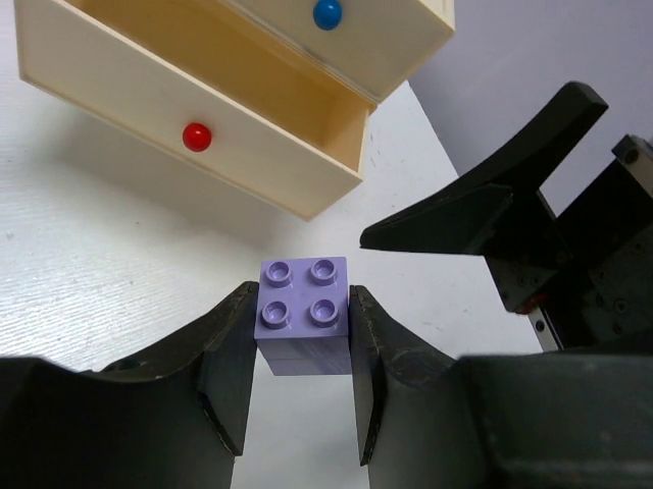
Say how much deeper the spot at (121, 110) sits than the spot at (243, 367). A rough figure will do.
That's about 15 cm.
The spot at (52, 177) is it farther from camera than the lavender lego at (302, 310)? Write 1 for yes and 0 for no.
1
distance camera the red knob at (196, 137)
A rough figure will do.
It's about 26 cm away.
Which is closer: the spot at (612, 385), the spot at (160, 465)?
I'd say the spot at (612, 385).
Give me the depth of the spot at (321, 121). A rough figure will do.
Maybe 40 cm.
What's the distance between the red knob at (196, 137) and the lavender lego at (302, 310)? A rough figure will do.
It's about 18 cm.
